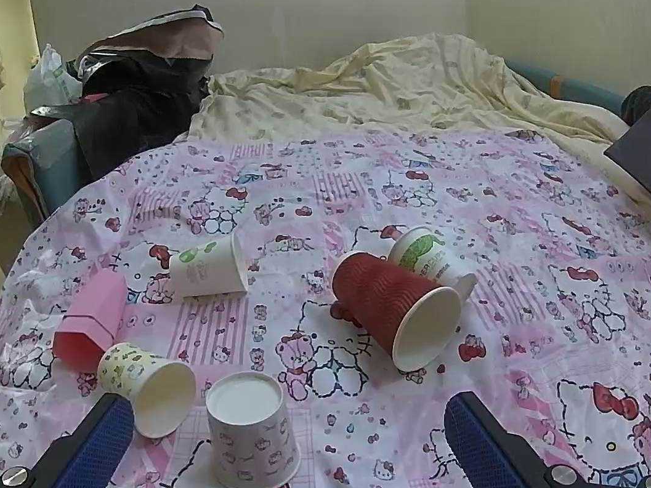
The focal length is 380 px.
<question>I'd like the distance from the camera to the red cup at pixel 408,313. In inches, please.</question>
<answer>Roughly 12 in.</answer>
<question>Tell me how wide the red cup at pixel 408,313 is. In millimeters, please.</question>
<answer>It measures about 73 mm.</answer>
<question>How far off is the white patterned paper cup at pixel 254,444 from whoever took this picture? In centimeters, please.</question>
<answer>23 cm from the camera.</answer>
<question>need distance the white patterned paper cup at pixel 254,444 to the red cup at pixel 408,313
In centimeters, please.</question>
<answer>16 cm</answer>
